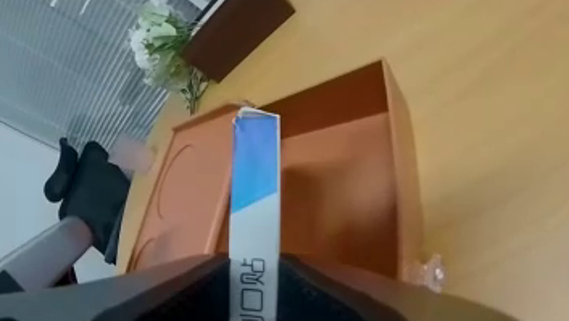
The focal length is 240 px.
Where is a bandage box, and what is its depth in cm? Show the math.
Location: (253, 254)
Edge pixels: (228, 262), (277, 263)
Apparent size = sqrt((277 - 228)^2 + (263 - 262)^2) = 49 px
Actual size: about 2.1 cm
Distance = focal length * actual size / apparent size = 240 * 2.1 / 49 = 10.3 cm
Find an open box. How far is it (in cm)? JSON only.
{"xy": [339, 181], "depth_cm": 17.8}
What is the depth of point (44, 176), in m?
1.048
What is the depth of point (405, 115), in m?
0.141
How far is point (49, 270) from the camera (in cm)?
9.9
